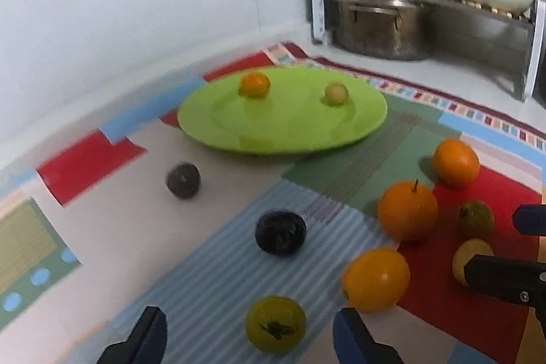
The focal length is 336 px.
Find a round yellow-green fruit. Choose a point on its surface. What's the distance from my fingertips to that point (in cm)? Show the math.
Where the fingertips would meet: at (249, 314), depth ≈ 13.1 cm
Round yellow-green fruit: at (276, 324), depth ≈ 14.8 cm
Forward = object depth − fingertip depth = 14.8 − 13.1 = 1.7 cm
Right of the fingertips ≈ 1.2 cm
Down from the fingertips ≈ 1.0 cm
Total distance = √(forward² + right² + down²) = √(1.7² + 1.2² + 1.0²) = 2.3 cm
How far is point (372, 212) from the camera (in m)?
0.227
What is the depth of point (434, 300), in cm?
17.0
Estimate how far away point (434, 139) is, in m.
0.290
